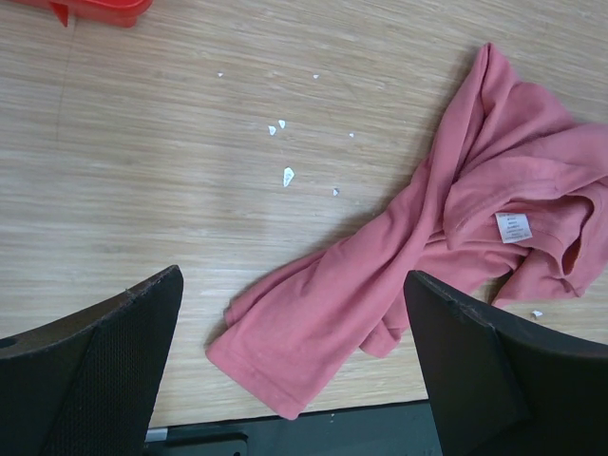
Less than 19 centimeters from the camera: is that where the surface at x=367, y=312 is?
no

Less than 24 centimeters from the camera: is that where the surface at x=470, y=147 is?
no

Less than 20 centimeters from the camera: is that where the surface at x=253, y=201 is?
no

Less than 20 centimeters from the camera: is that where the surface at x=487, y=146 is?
no

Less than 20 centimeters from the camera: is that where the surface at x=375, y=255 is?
no

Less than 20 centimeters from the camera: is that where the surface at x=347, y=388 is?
no

